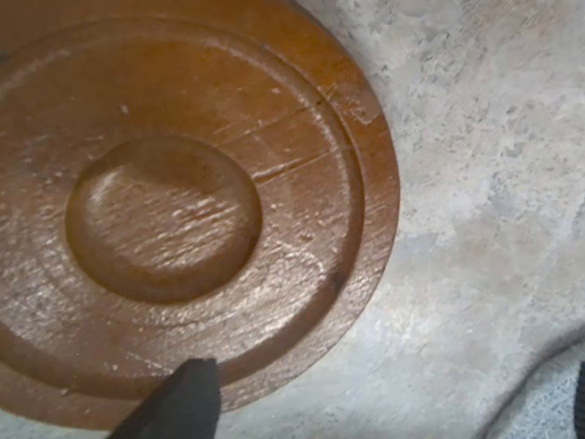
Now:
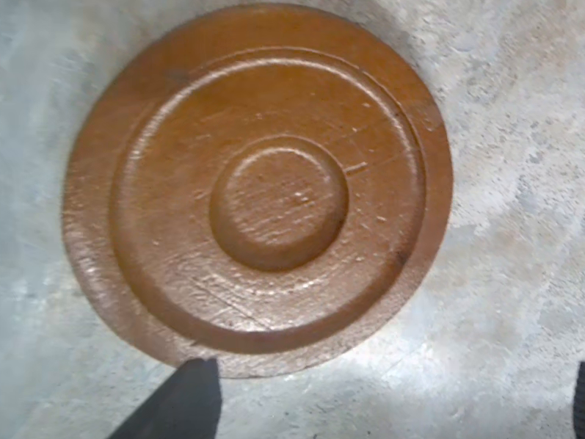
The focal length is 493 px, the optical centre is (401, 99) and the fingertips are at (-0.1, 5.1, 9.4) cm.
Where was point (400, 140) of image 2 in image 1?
[325, 136]
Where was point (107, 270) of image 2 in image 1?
out of view
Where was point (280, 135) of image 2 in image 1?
[157, 133]
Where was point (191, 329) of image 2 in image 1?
[62, 376]
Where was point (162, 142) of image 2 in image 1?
out of view
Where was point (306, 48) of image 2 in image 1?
[179, 17]
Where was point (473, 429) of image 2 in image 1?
out of view
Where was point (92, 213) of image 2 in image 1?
out of view
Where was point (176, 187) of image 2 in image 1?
[14, 204]
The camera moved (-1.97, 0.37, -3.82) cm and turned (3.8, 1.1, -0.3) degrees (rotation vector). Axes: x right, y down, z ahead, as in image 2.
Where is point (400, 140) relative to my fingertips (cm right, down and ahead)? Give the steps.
Same point in image 1: (325, 136)
Lens distortion: small
Corrected for the turn = (325, 136) rotated by (-3.8, -1.1, 0.3) degrees = (314, 169)
Disparity in x = 314 - 400 = -86 px
Pixels from centre = 314 - 401 = -87 px
Depth = (focal length * move right - pixels from centre * move ahead) / disparity = (493 * (-1.97) - (-87) * (-3.82)) / (-86) = (-971.21 - 332.34) / (-86) = -1303.55 / (-86) = 15.2 cm
Right of the camera = (x - centre x) * depth / focal length = (400 - 401) * 15.2 / 493 = 0.0 cm
Down from the camera = (y - centre y) * depth / focal length = (140 - 99) * 15.2 / 493 = 1.3 cm
Offset = (right, down, depth) - fingertips = (0.0, 1.3, 15.2) - (-0.1, 5.1, 9.4) = (0.1, -3.8, 5.8) cm
Would closing now pinch that exact spot? no
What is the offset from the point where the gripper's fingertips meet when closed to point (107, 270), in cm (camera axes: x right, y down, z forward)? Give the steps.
Same point in image 1: out of view, so can't triangulate
Depth by eye ~ 13.6 cm
Right of the camera ~ -8.1 cm
Down from the camera ~ 4.4 cm
Offset = (right, down, depth) - fingertips = (-8.1, 4.4, 13.6) - (-0.1, 5.1, 9.4) = (-8.0, -0.7, 4.2) cm
Would closing now pinch that exact spot? no
